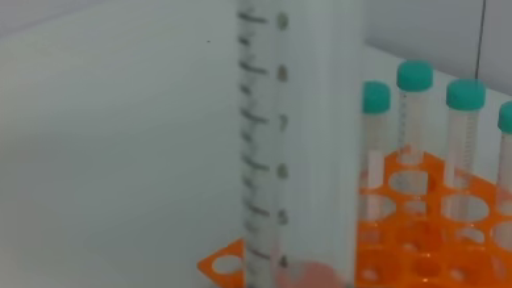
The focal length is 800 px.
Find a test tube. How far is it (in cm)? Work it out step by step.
Location: (467, 92)
Opposite edges: (462, 189), (466, 79)
Size in pixels = √((466 − 462)² + (189 − 79)²) = 110 px
True size ≈ 7.6 cm
Distance from the camera = focal length × true size ÷ size in pixels = 800 × 7.6 ÷ 110 = 55.3 cm
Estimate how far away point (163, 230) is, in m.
0.564
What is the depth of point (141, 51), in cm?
82.5
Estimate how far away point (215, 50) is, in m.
0.823
